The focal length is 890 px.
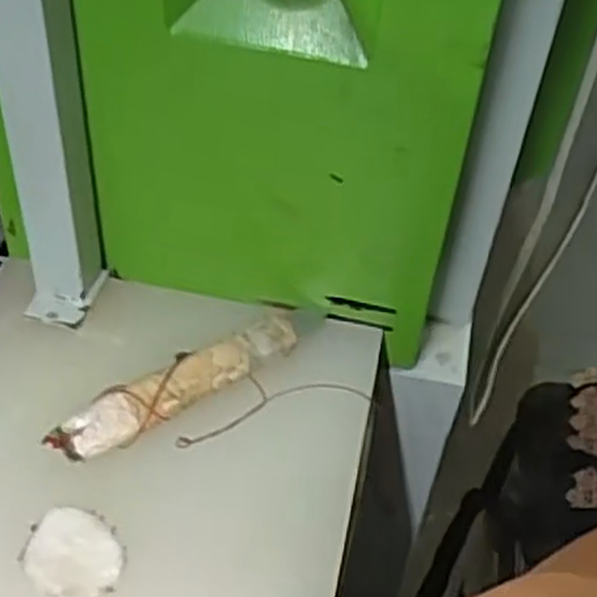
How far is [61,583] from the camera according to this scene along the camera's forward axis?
0.40 meters

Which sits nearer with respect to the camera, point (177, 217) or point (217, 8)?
point (217, 8)

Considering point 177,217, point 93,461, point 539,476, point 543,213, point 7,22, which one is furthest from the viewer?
point 539,476

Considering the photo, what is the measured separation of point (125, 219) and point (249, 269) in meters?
0.08

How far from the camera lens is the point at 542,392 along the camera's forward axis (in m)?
0.82

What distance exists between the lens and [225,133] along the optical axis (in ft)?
1.47

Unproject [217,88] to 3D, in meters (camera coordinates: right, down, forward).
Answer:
(-0.039, -0.101, 0.424)

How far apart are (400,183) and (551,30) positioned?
10.3 centimetres

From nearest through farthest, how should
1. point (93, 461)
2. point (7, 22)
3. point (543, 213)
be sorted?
point (7, 22) → point (93, 461) → point (543, 213)

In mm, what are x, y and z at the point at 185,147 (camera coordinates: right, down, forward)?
(-59, -79, 464)

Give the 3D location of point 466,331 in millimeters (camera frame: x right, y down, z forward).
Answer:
(108, 21, 573)

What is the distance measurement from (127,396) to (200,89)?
16.0 centimetres

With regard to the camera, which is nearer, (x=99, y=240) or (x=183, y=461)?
(x=183, y=461)

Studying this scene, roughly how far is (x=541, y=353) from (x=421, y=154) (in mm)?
1162

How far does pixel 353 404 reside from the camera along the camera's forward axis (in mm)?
481

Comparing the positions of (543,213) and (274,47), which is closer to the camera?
(274,47)

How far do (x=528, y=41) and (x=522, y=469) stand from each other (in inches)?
17.08

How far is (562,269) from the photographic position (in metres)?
1.78

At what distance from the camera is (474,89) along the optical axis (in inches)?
16.12

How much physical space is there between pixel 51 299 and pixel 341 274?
171mm

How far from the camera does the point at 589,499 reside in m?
0.72

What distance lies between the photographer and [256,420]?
0.47m

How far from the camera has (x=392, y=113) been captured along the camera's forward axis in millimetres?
415
